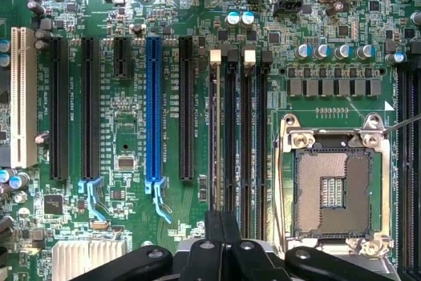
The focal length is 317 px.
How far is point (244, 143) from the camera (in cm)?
20.4
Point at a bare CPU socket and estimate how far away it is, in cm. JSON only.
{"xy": [332, 183], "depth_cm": 20.5}
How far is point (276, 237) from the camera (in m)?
0.205
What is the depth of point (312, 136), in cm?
20.5
